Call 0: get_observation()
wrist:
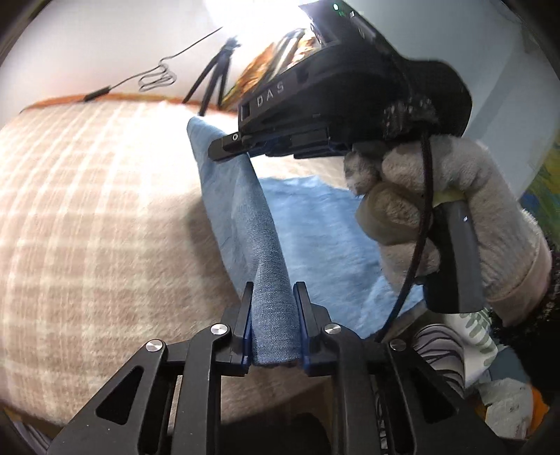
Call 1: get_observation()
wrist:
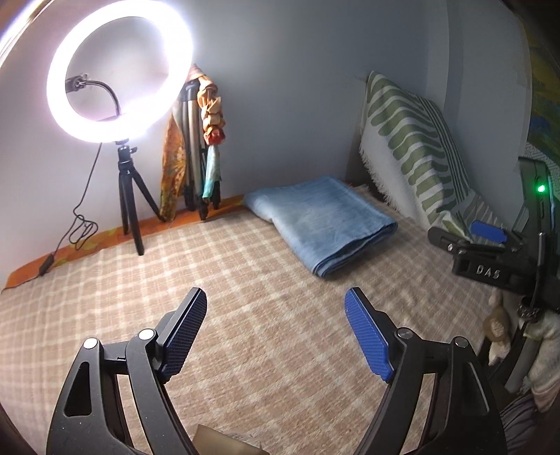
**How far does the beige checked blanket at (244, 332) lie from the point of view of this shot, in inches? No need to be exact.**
About 10in

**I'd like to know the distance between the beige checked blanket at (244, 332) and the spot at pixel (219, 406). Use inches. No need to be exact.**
About 4in

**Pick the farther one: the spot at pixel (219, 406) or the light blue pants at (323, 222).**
The light blue pants at (323, 222)

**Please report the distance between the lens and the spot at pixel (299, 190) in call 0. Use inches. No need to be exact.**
About 13in

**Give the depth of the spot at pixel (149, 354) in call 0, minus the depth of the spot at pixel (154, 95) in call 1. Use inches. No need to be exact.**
-8in

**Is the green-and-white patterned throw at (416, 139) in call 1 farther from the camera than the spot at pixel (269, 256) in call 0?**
Yes

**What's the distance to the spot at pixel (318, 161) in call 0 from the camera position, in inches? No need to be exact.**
About 21in

